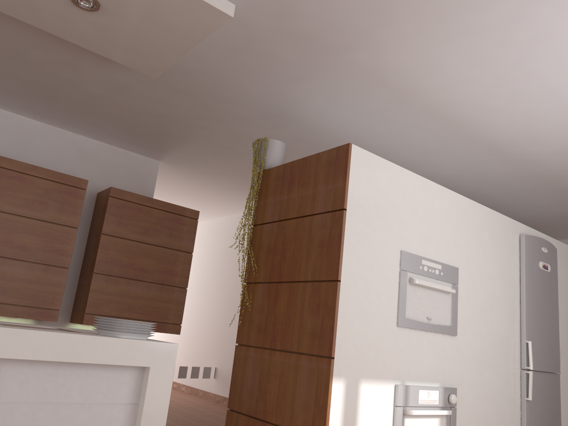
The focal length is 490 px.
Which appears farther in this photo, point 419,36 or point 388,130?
point 388,130

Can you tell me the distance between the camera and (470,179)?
4611 mm

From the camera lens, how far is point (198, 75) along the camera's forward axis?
3.28m

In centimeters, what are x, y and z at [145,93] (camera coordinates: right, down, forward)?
(-102, -88, 363)

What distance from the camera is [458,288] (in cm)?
335

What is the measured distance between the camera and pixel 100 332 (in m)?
2.03

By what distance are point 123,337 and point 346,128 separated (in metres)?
2.45

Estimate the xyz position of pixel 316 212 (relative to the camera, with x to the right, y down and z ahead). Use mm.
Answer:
(192, -5, 2918)

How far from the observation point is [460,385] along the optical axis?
127 inches

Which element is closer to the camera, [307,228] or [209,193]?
[307,228]

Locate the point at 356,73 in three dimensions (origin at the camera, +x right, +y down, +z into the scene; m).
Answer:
(0.45, -0.86, 3.04)

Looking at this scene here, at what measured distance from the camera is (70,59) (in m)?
3.27

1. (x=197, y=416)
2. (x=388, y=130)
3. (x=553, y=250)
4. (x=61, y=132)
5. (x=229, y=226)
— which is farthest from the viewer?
(x=229, y=226)

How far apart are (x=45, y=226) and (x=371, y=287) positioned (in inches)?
107

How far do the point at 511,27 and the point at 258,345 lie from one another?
225 cm

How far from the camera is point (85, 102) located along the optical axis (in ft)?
12.8

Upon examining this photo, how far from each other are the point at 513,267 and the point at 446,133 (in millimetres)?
1190

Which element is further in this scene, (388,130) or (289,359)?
(388,130)

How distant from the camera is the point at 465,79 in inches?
117

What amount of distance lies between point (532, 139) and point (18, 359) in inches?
139

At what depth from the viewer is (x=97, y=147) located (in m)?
4.69

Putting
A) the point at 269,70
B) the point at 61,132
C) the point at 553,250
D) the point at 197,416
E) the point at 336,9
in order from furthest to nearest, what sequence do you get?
the point at 197,416 > the point at 61,132 > the point at 553,250 > the point at 269,70 > the point at 336,9

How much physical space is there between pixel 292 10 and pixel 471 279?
2.18 meters
